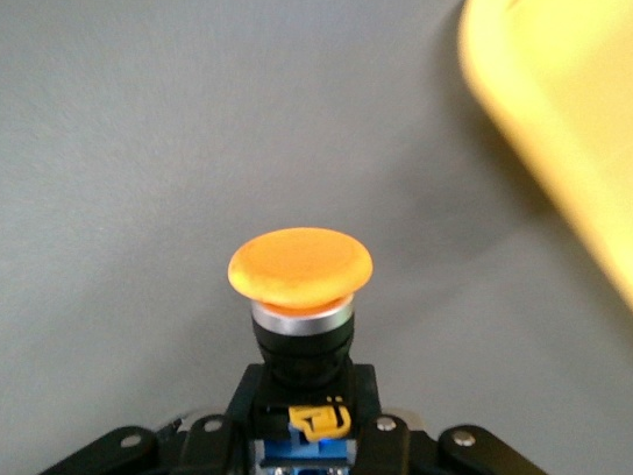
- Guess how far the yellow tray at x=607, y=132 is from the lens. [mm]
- 217 mm
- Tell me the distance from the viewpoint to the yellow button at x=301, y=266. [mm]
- 124 mm
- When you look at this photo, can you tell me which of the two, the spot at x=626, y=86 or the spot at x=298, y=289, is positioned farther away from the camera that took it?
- The spot at x=626, y=86
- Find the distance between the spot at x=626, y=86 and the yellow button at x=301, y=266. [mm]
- 192 mm
